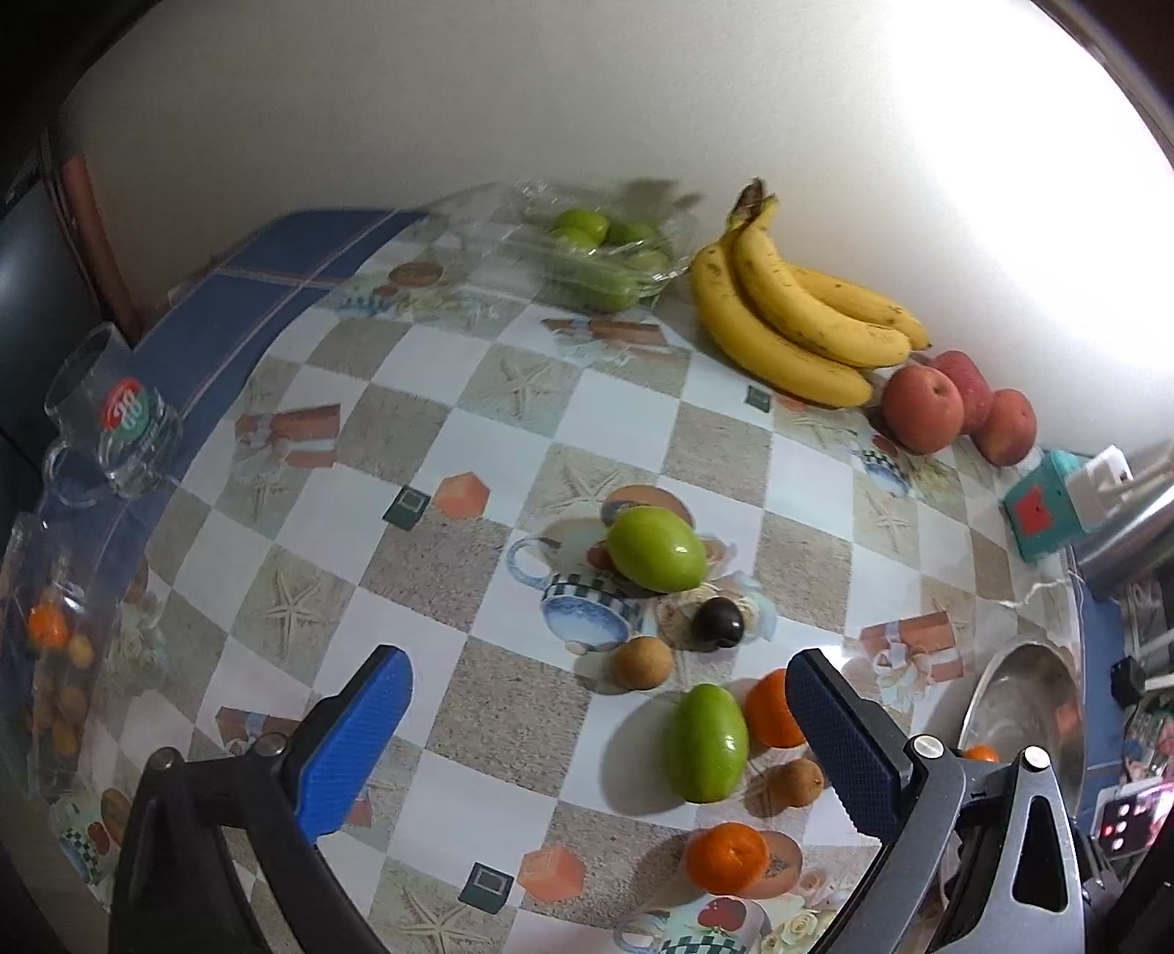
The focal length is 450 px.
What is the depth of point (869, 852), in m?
0.168
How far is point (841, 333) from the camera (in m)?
0.267
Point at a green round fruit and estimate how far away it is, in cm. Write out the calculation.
Position in the image: (654, 548)
Edges: (615, 521), (703, 580)
Apparent size = √((703 - 615)² + (580 - 521)²) = 106 px
Real size ≈ 5.2 cm
Depth = focal length × real size / apparent size = 450 × 5.2 / 106 = 22.1 cm
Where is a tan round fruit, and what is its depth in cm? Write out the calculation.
Position in the image: (642, 664)
Edges: (610, 663), (673, 663)
Apparent size = 673 - 610 = 63 px
Real size ≈ 2.9 cm
Depth = focal length × real size / apparent size = 450 × 2.9 / 63 = 20.7 cm
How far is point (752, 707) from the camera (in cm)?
18.8
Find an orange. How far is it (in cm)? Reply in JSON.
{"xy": [727, 856], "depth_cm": 14.6}
